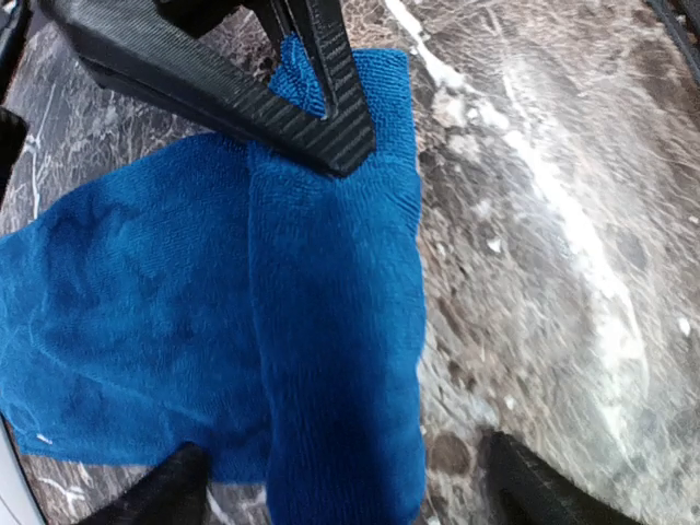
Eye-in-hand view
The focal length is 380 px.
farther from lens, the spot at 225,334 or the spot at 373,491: spot at 225,334
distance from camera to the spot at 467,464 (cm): 10.2
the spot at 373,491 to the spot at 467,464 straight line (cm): 5.2
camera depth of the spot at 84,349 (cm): 12.7
